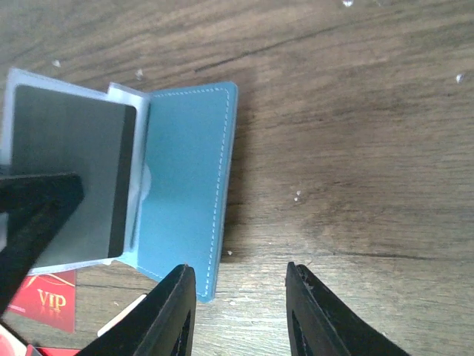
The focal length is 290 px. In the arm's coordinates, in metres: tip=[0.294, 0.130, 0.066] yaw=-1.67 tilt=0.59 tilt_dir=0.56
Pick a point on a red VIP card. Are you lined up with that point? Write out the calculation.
Red VIP card: at (45, 298)
Where the gripper would land: (280, 248)
Offset right in the picture ≈ -0.176 m
Offset up in the picture ≈ -0.053 m
Picture right, in the arm's axes = (cos(yaw), sin(yaw)) = (cos(-1.67), sin(-1.67)) = (-0.099, -0.995)
Picture up, in the arm's axes = (-sin(yaw), cos(yaw)) = (0.995, -0.099)
Move = offset right · picture right + offset up · picture up = -0.176 · (-0.099, -0.995) + (-0.053) · (0.995, -0.099) = (-0.035, 0.180) m
Target = tip + move = (0.294, 0.130) + (-0.035, 0.180) = (0.259, 0.310) m
Distance to move = √((-0.035)² + 0.180²) = 0.183 m
Lined up (within 0.02 m)? 0.183 ≥ 0.02, so no
